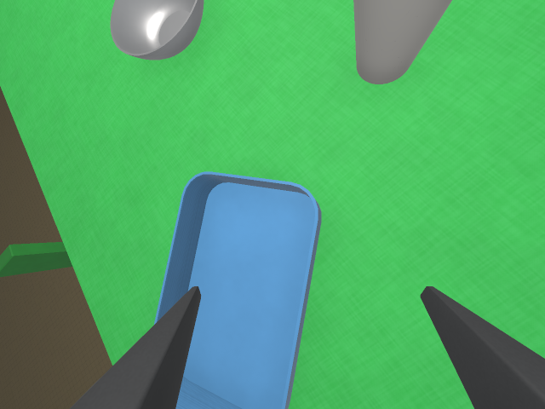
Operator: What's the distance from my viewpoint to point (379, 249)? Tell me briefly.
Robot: The distance between the lens and point (379, 249) is 219mm.
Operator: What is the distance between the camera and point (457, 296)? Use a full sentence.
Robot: From the look of it, point (457, 296) is 195mm from the camera.
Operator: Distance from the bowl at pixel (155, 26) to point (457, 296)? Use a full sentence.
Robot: In the real scene, point (457, 296) and the bowl at pixel (155, 26) are separated by 572mm, point to point.
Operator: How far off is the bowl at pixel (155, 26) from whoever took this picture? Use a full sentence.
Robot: The bowl at pixel (155, 26) has a depth from the camera of 354mm.
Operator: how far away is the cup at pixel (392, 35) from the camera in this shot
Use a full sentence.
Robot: The camera is separated from the cup at pixel (392, 35) by 169mm.
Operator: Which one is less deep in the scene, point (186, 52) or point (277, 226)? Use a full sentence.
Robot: Comparing point (186, 52) with point (277, 226), the nearer to the camera is point (277, 226).
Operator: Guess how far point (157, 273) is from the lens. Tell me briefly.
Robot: Point (157, 273) is at a depth of 302mm.
